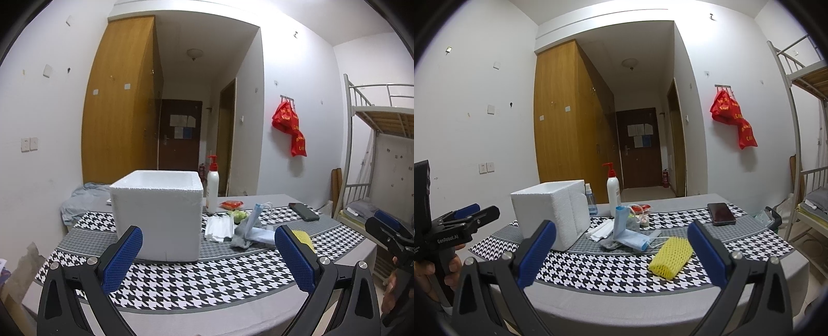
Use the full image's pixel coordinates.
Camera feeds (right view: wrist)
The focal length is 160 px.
Give me the range from the camera to the pump bottle near column 613, row 193. In m, please.
=> 0.562
Which is closer: the white foam box near column 554, row 209, the black phone near column 721, row 213?
=> white foam box
How far do you reckon the pump bottle near column 613, row 193 is from the black phone near column 721, row 213? In m, please.
=> 0.381
